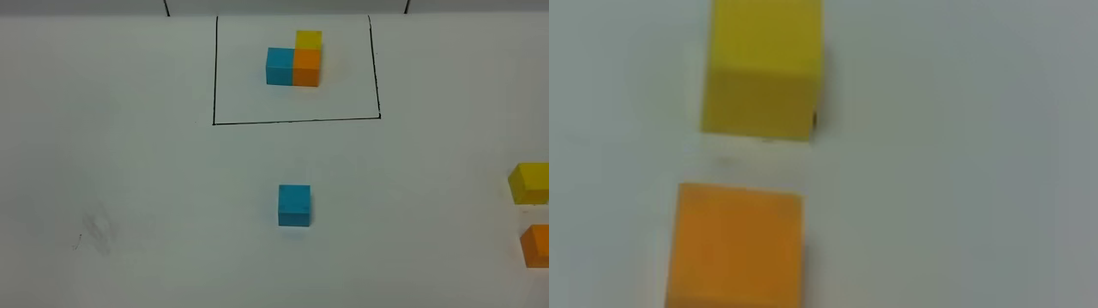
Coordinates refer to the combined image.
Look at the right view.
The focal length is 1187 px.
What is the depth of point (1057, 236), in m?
0.412
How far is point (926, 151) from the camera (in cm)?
43.2
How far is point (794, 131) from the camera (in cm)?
42.5
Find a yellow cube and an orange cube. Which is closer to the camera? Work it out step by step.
Yellow cube: at (762, 59), depth ≈ 40.2 cm
Orange cube: at (733, 269), depth ≈ 35.2 cm
Compare the depths: 35.2 < 40.2
Closer to the camera: orange cube
